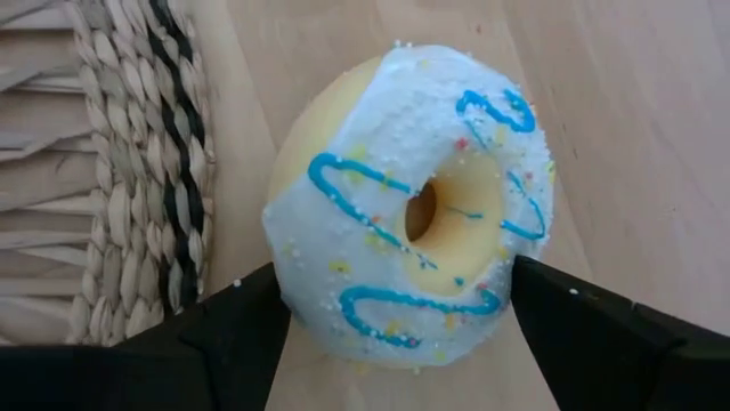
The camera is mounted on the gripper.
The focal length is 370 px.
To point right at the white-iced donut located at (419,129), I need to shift 0.001 m to the right and 0.043 m up.
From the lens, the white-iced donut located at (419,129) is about 0.080 m away.
